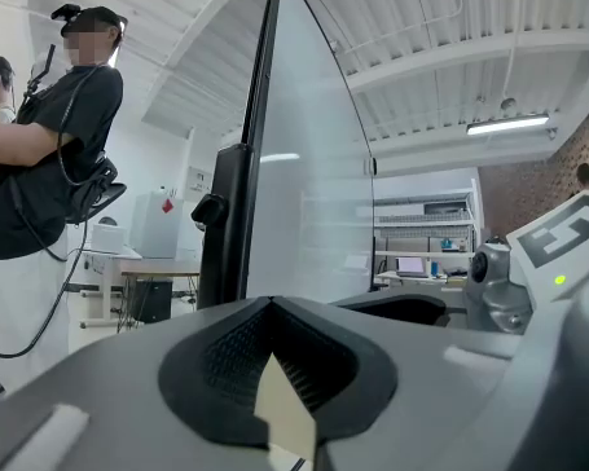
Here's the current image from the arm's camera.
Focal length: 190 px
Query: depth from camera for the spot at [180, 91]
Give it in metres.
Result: 1.842 m
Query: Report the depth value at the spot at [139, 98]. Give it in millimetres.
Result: 1801 mm
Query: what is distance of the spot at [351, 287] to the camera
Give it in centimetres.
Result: 66.9 cm
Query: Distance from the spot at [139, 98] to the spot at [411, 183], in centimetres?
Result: 521.9 cm
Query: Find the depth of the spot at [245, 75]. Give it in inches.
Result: 67.1 in
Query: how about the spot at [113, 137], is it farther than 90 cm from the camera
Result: yep
